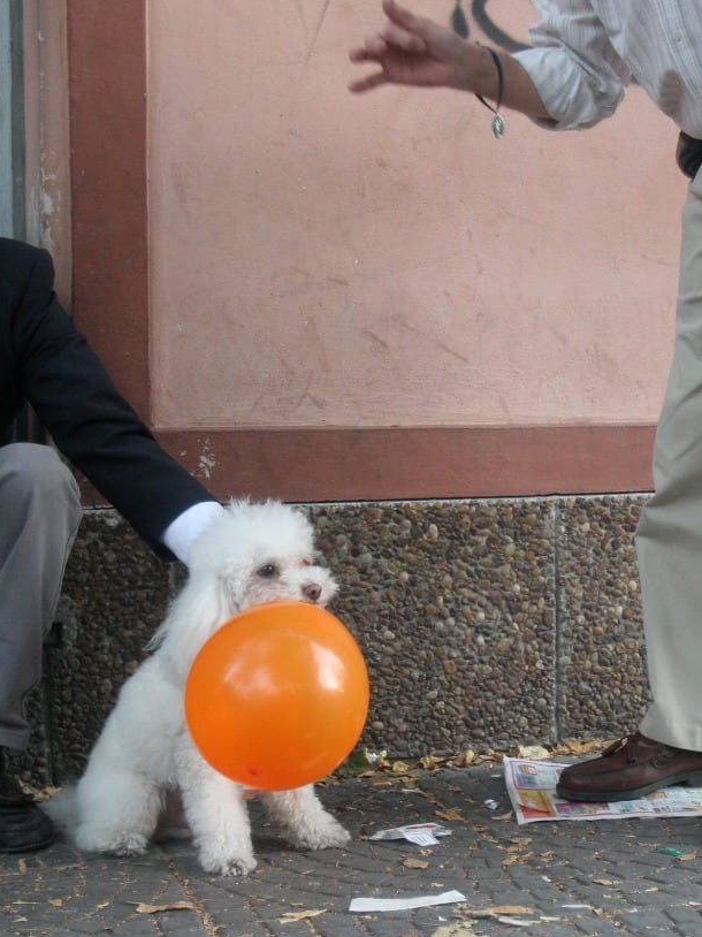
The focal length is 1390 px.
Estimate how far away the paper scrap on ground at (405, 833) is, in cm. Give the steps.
Edges: (369, 838), (449, 830)
True span ≈ 17.2 cm
Span in the image = √((449 - 369)² + (838 - 830)²) = 80 px
Depth = focal length × true span / span in the image = 1390 × 17.2 / 80 = 298.9 cm
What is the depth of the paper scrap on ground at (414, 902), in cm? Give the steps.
Edges: (348, 906), (466, 898)
True span ≈ 21.1 cm
Span in the image = √((466 - 348)² + (906 - 898)²) = 118 px
Depth = focal length × true span / span in the image = 1390 × 21.1 / 118 = 248.6 cm
